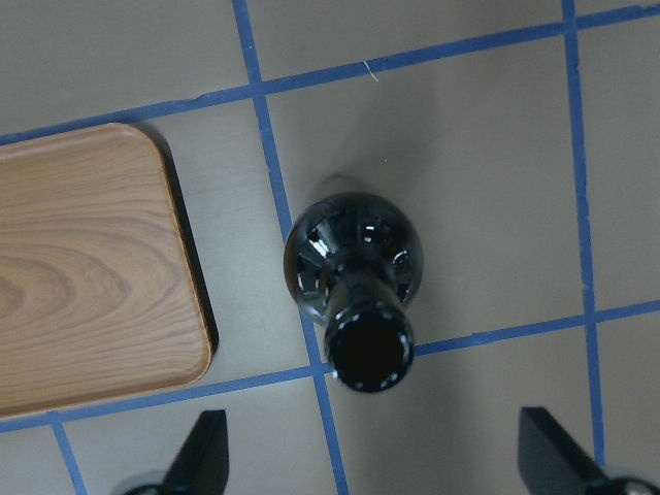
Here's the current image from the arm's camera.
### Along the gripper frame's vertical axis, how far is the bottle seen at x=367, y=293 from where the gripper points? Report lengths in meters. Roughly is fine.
Up 0.03 meters.

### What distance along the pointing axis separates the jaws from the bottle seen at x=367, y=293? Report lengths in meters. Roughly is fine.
Approx. 0.05 meters.

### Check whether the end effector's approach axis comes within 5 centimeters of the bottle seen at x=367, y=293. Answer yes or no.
Yes.

